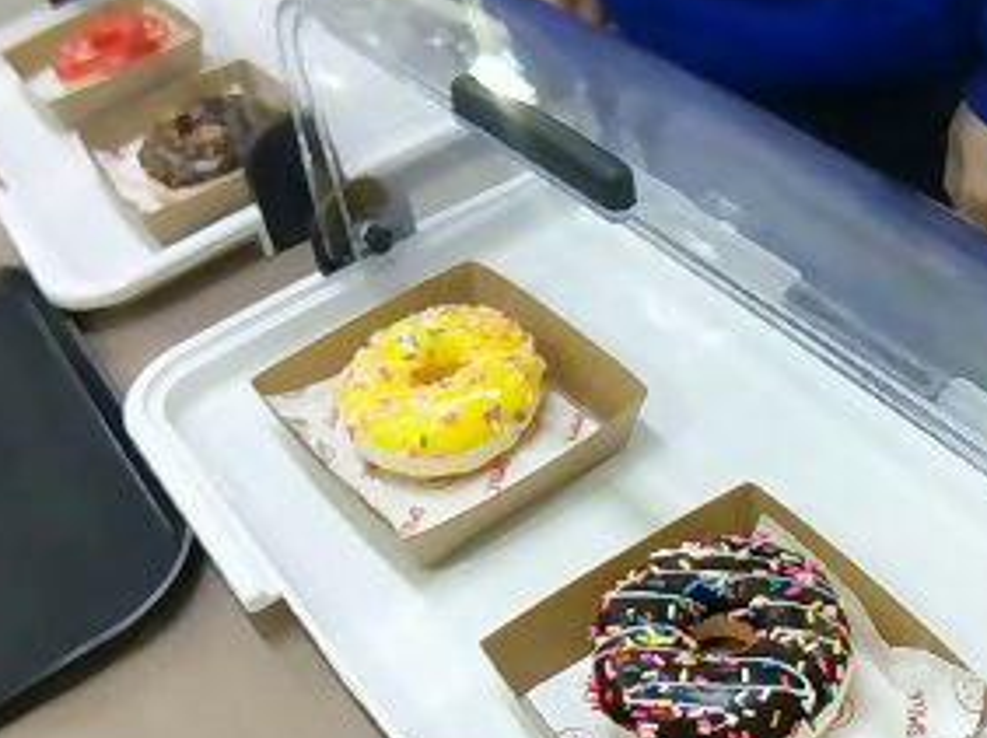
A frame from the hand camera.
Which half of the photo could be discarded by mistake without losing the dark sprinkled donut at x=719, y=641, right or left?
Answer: left
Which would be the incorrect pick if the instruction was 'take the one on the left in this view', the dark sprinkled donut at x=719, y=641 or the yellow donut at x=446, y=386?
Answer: the dark sprinkled donut
